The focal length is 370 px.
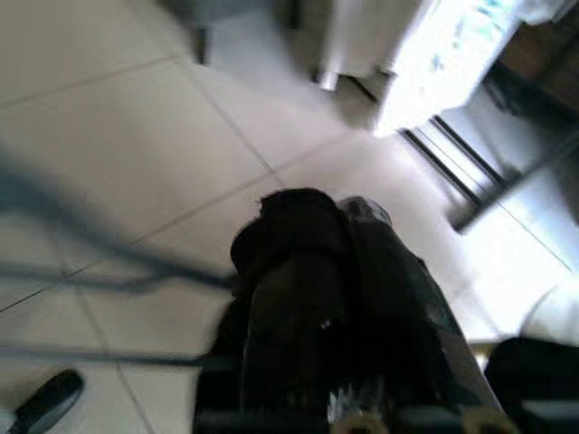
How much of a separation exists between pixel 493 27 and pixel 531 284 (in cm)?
69.2

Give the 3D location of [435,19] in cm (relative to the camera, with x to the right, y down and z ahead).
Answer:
(33.5, -44.8, 80.9)

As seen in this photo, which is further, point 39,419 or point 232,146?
point 232,146

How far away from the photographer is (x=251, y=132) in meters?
1.01

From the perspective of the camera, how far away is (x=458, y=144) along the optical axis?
116.7cm

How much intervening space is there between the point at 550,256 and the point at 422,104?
0.59 metres

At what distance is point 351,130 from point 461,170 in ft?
1.21

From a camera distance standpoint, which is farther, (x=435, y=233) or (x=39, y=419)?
(x=435, y=233)

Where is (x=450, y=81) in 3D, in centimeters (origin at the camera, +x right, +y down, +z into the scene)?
(49.5, -40.9, 109.0)

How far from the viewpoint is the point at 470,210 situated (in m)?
1.05

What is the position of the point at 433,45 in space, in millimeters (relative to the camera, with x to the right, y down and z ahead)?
(367, -430, 899)

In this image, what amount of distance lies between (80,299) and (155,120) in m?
0.49

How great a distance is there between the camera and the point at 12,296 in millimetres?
710

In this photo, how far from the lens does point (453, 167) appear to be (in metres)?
1.11

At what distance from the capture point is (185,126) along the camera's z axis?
973 millimetres

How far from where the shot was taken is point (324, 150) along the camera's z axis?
3.396 feet

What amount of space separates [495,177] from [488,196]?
9.0cm

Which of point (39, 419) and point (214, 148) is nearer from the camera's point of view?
point (39, 419)

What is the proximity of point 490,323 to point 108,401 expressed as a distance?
0.88 m

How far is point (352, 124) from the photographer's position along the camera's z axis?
44.09 inches

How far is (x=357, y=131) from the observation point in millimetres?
1107
